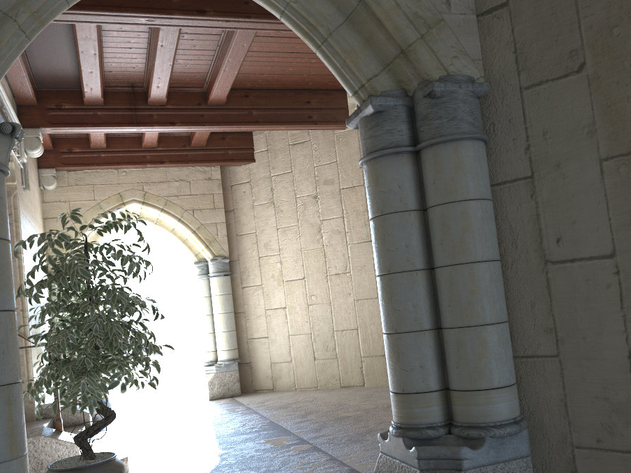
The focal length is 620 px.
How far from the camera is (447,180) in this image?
2308mm

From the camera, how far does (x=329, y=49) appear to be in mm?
2458

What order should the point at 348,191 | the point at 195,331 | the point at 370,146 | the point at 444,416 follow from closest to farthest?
the point at 444,416 → the point at 370,146 → the point at 348,191 → the point at 195,331

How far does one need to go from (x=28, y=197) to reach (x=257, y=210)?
280cm

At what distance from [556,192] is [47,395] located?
540 centimetres

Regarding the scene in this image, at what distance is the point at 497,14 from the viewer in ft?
8.07

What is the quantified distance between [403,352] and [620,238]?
2.85 feet

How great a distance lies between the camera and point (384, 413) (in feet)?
17.3

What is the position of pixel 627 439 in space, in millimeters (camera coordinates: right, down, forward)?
(1081, 701, 2085)

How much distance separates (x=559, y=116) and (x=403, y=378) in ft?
3.72

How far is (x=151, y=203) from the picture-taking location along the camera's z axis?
7700mm

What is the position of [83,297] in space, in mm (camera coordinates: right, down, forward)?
(-1146, 303, 3062)

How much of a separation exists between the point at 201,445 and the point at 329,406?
62.9 inches

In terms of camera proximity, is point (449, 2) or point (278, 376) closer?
point (449, 2)

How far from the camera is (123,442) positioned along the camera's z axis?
466cm

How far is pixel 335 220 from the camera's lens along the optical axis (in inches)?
294

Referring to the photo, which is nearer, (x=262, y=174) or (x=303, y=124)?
(x=303, y=124)

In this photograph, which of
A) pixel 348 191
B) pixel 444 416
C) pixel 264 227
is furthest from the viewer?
pixel 264 227

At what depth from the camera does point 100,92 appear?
5.78 m

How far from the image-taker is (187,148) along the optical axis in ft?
25.6

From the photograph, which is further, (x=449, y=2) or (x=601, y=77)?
(x=449, y=2)

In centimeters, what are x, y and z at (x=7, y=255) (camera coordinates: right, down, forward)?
(-100, 6, 202)

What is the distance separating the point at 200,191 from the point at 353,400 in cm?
335
